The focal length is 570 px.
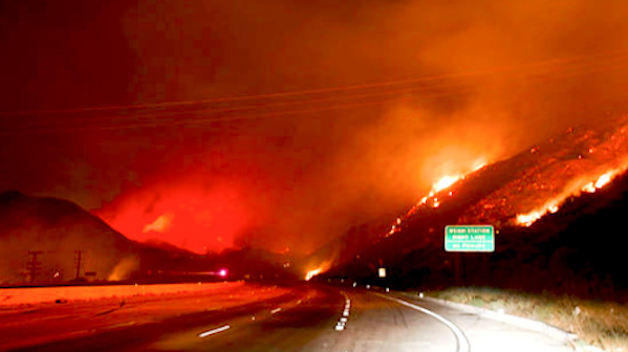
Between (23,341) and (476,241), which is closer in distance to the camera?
(23,341)

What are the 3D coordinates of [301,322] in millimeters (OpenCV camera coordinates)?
(-463, 5430, 21087)

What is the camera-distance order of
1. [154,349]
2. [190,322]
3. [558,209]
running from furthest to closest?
[558,209] → [190,322] → [154,349]

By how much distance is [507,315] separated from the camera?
2296 centimetres

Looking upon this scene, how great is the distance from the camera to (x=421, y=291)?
56.2m

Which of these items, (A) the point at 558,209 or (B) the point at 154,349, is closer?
(B) the point at 154,349

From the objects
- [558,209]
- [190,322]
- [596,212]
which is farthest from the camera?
[558,209]

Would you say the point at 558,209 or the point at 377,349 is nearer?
the point at 377,349

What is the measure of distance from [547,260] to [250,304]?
28701mm

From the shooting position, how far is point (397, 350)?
1337cm

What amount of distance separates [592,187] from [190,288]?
53222 millimetres

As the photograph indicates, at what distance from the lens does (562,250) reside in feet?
163

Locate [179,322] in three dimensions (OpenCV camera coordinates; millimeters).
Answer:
(-4986, 5437, 21216)

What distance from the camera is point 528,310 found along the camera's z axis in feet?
80.0

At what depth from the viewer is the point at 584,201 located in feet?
223

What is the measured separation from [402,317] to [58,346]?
1447 cm

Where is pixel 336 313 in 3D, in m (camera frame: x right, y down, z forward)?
(1.01, 6.31, 25.95)

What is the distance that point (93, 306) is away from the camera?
31.3 metres

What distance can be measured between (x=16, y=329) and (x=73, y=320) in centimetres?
388

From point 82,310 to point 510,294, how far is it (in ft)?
82.8

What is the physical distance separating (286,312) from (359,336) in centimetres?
1067

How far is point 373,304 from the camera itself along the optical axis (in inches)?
1378

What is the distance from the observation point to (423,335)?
16.6 m
